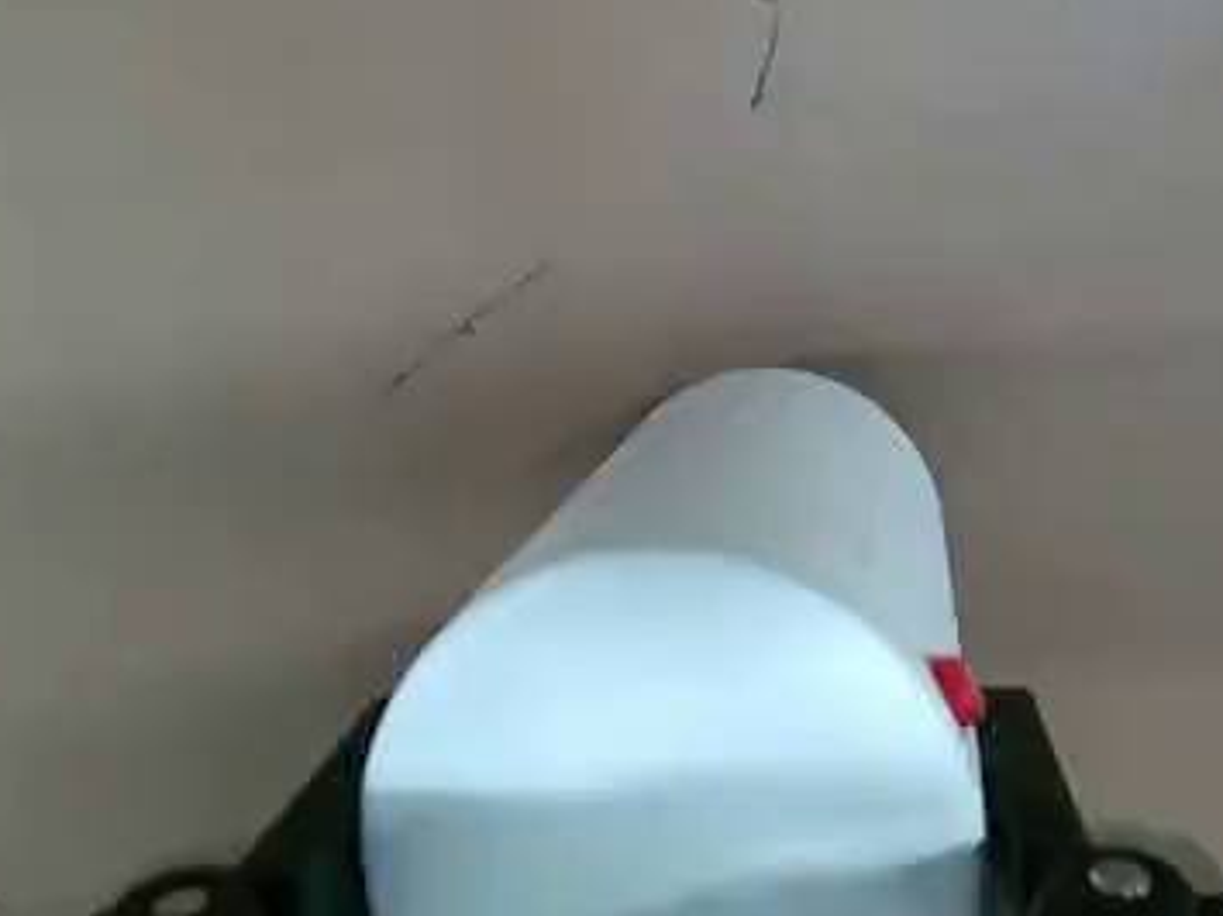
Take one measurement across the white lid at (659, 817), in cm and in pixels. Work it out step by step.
Physical span ~ 5.5 cm
Edge pixels: (366, 817), (980, 817)
Apparent span = 980 - 366 = 614 px
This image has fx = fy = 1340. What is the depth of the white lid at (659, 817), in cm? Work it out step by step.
Distance = focal length * physical span / apparent span = 1340 * 5.5 / 614 = 12.0 cm
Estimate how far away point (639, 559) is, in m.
0.113
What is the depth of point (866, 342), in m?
0.237
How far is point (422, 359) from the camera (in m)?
0.240
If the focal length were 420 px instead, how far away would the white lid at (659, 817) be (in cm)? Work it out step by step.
Distance = focal length * physical span / apparent span = 420 * 5.5 / 614 = 3.8 cm
